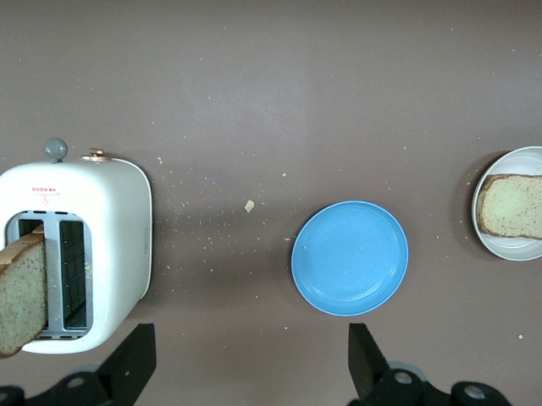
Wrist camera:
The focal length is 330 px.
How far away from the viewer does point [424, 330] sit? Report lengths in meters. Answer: roughly 0.602 meters
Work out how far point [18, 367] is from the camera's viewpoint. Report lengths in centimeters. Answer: roughly 53.8 centimeters
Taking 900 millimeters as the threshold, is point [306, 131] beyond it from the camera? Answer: no
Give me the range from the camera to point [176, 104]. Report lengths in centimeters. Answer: roughly 49.7 centimeters
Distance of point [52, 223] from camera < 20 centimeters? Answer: no
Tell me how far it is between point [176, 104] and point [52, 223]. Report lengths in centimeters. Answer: roughly 24.3 centimeters
